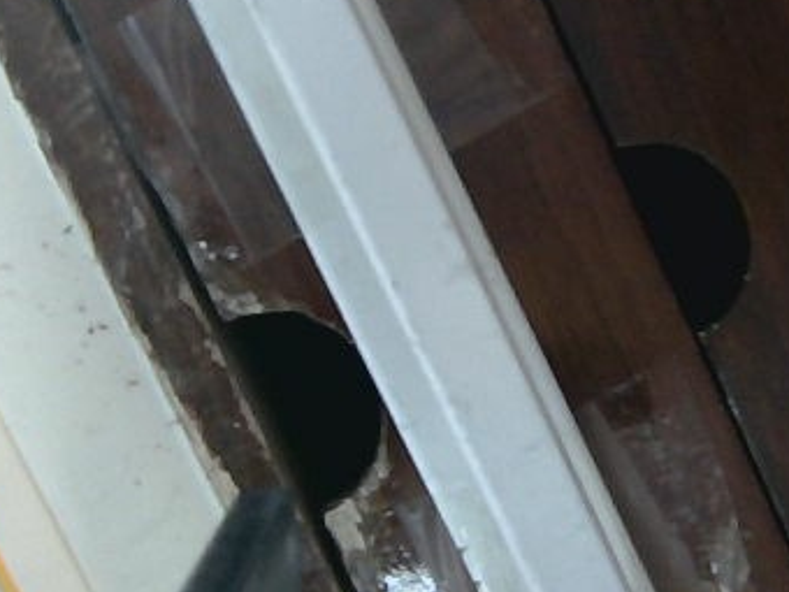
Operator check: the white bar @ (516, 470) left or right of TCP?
left
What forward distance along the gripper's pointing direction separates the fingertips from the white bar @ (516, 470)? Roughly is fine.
about 1 centimetre
